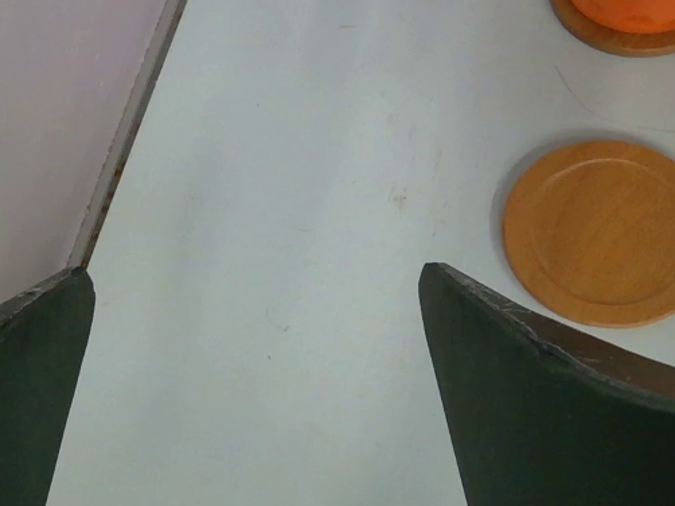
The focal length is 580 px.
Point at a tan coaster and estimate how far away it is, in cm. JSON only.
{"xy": [609, 213], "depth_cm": 27.3}
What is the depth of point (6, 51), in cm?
31.8
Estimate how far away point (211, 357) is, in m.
0.319
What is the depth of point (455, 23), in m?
0.324
